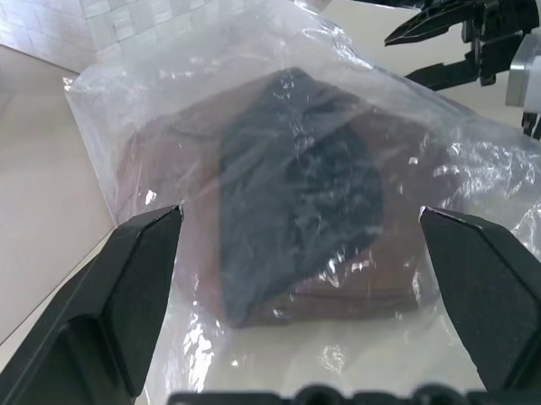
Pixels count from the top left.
Seen from the camera, which is farther off, point (x=486, y=365) or point (x=192, y=13)? Point (x=192, y=13) is the farther one.
How far away from the viewer does point (x=478, y=32) sit? About 0.255 m.
i need the depth for point (x=152, y=34) About 0.398 m.
